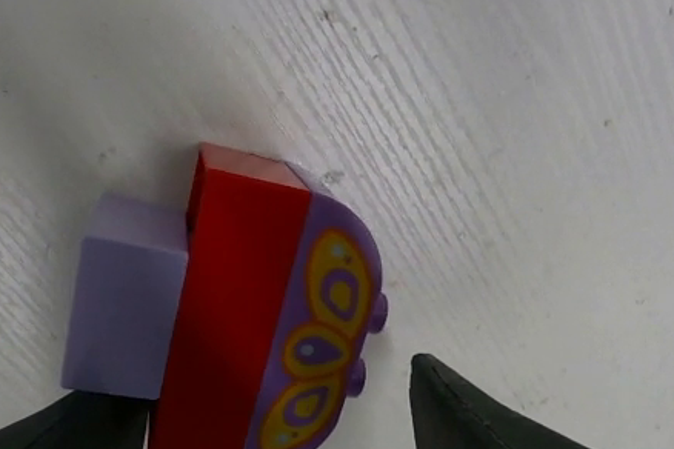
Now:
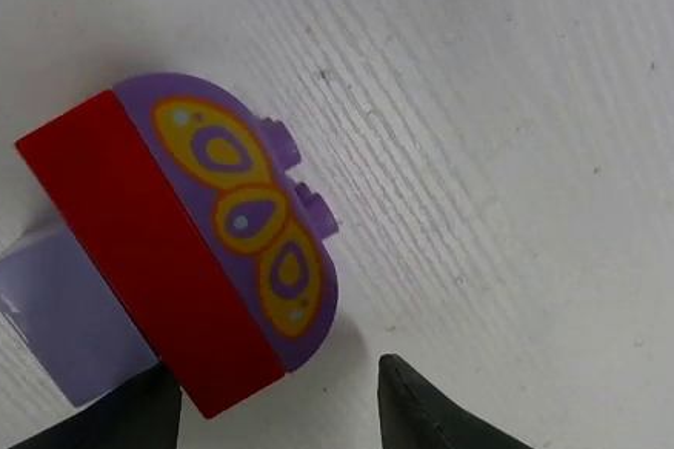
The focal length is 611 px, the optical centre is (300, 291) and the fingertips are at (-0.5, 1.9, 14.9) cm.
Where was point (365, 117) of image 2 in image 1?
[370, 62]
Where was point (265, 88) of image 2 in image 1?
[265, 29]
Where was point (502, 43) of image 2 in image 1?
out of view
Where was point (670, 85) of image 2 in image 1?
out of view
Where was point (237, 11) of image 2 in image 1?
out of view
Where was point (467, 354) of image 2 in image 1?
[467, 310]
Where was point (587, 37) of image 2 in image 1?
out of view
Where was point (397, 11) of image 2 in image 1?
out of view
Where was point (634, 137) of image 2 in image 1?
[647, 87]
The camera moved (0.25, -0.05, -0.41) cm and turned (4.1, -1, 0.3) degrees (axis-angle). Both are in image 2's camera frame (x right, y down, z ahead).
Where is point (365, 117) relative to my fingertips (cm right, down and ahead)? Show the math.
In image 1: (370, 62)
Lens distortion: small
Corrected for the turn = (370, 62) rotated by (-4.1, 1, -0.3) degrees = (378, 110)
Shift in x = 378 - 365 = 13 px
Pixels from centre = 378 - 300 = 78 px
Depth = (focal length × move right - pixels from centre × move ahead) / shift = (611 × 0.25 - 78 × (-0.41)) / 13 = (152.75 - (-31.98)) / 13 = 184.73 / 13 = 14.2 cm
Right of the camera = (x - centre x) × depth / focal length = (365 - 300) × 14.2 / 611 = 1.5 cm
Down from the camera = (y - centre y) × depth / focal length = (117 - 291) × 14.2 / 611 = -4.0 cm
From the fingertips = (right, down, depth) - fingertips = (1.5, -4.0, 14.2) - (-0.5, 1.9, 14.9) = (2.0, -5.9, -0.7) cm
Between the fingers? no
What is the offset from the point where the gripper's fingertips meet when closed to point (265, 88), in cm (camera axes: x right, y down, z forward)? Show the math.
In image 1: (265, 29)
Lens distortion: small
Corrected for the turn = (265, 29) rotated by (-4.1, 1, -0.3) degrees = (275, 80)
Shift in x = 275 - 265 = 10 px
Pixels from centre = 275 - 300 = -25 px
Depth = (focal length × move right - pixels from centre × move ahead) / shift = (611 × 0.25 - (-25) × (-0.41)) / 10 = (152.75 - 10.25) / 10 = 142.5 / 10 = 14.2 cm
Right of the camera = (x - centre x) × depth / focal length = (265 - 300) × 14.2 / 611 = -0.8 cm
Down from the camera = (y - centre y) × depth / focal length = (88 - 291) × 14.2 / 611 = -4.7 cm
From the fingertips = (right, down, depth) - fingertips = (-0.8, -4.7, 14.2) - (-0.5, 1.9, 14.9) = (-0.3, -6.6, -0.7) cm
Between the fingers? no
